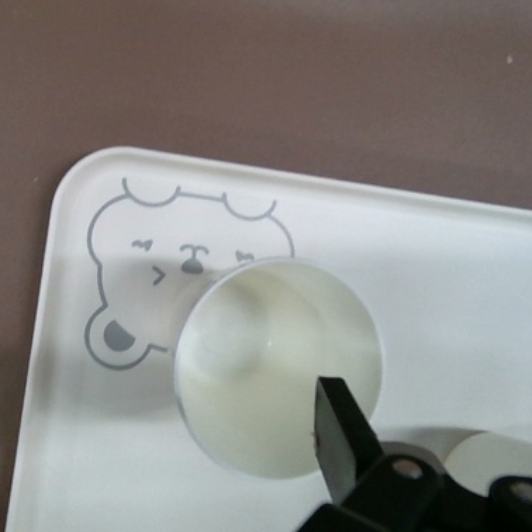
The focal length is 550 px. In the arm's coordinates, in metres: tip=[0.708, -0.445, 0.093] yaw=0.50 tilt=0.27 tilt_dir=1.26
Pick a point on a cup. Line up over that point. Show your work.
Cup: pixel (279, 324)
Spot straight below the gripper: (128, 352)
Offset right in the image ≈ 0.074 m
Offset up in the image ≈ 0.011 m
Image right, in the arm's axes = (cos(yaw), sin(yaw)) = (cos(0.50), sin(0.50)) = (0.878, 0.479)
Image up, in the arm's axes = (-sin(yaw), cos(yaw)) = (-0.479, 0.878)
Move = offset right · image right + offset up · image up = 0.074 · (0.878, 0.479) + 0.011 · (-0.479, 0.878) = (0.060, 0.045) m
Goal = tip + move = (0.708, -0.445) + (0.060, 0.045) = (0.768, -0.400) m
Length of the move = √(0.060² + 0.045²) = 0.075 m
Lined up to begin with (within 0.02 m)? 0.075 ≥ 0.02, so no
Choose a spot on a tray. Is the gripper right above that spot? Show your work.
Tray: pixel (489, 299)
Spot straight below the gripper: (128, 352)
Offset right in the image ≈ 0.196 m
Offset up in the image ≈ 0.019 m
Image right, in the arm's axes = (cos(yaw), sin(yaw)) = (cos(0.50), sin(0.50)) = (0.878, 0.479)
Image up, in the arm's axes = (-sin(yaw), cos(yaw)) = (-0.479, 0.878)
Move = offset right · image right + offset up · image up = 0.196 · (0.878, 0.479) + 0.019 · (-0.479, 0.878) = (0.163, 0.111) m
Goal = tip + move = (0.708, -0.445) + (0.163, 0.111) = (0.871, -0.334) m
Length of the move = √(0.163² + 0.111²) = 0.197 m
Lined up (within 0.02 m)? 0.197 ≥ 0.02, so no
